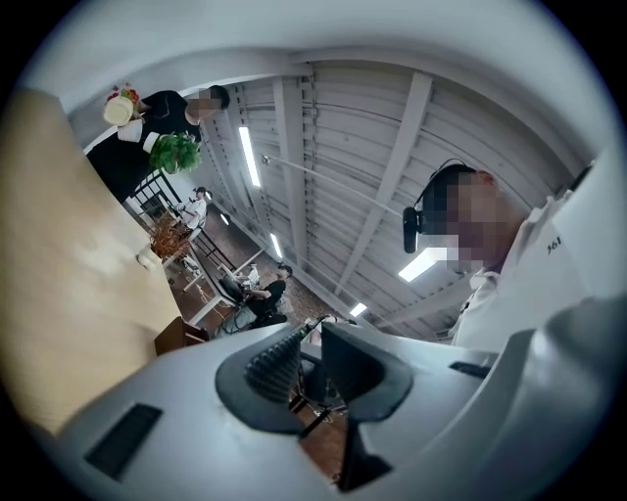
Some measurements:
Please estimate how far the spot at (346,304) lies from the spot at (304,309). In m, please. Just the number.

1.40

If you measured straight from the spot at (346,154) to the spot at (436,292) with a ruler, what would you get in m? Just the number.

2.72

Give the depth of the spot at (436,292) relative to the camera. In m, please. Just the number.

2.13

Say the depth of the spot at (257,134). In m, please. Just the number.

2.54

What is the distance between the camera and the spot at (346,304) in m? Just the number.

4.68

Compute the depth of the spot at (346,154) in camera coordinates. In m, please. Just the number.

1.79

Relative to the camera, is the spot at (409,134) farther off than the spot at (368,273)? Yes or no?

no

